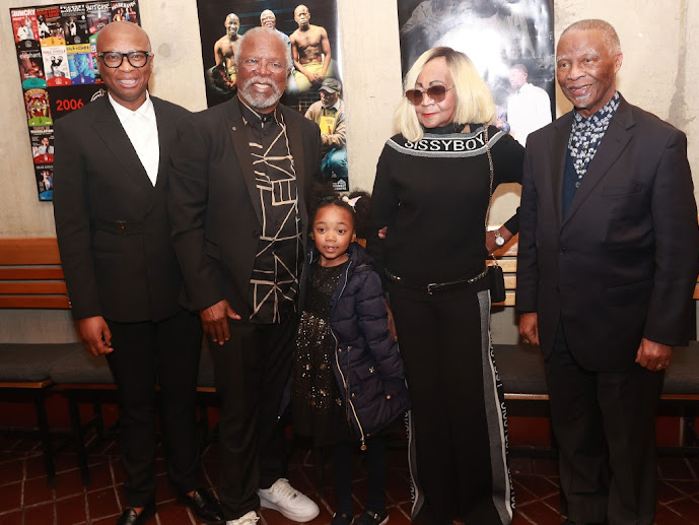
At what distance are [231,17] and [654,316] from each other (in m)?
2.82

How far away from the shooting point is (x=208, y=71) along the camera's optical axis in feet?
12.5

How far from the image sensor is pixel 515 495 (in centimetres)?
324

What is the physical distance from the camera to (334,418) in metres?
2.87

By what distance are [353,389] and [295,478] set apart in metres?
1.00

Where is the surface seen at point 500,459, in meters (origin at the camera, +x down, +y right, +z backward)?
(0.89, 0.68, -2.82)

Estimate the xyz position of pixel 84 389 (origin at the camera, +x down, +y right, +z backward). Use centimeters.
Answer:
(73, -151, -360)

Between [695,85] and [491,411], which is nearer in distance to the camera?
[491,411]

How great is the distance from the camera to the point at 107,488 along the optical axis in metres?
3.52

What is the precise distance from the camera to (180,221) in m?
2.62

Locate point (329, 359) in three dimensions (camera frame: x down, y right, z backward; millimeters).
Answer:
(448, -93, -2878)

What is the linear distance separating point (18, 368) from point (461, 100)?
2837 mm

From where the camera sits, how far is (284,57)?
2.68 metres

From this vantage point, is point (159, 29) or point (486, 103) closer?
point (486, 103)

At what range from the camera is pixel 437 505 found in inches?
112

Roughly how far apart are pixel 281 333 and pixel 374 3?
77.7 inches

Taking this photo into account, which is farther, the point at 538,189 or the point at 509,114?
the point at 509,114

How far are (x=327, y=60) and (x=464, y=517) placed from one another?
2.57m

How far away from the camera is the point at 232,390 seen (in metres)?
2.81

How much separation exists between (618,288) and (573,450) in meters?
0.78

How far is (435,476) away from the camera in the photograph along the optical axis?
9.30 feet
